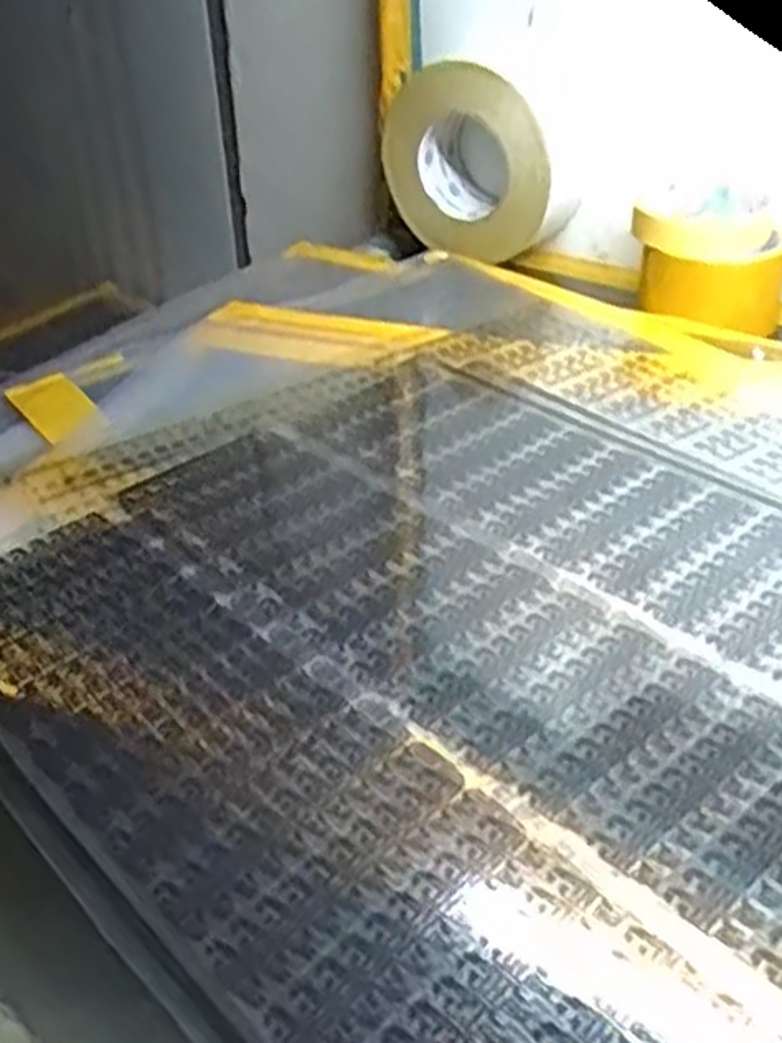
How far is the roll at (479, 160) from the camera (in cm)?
76.3
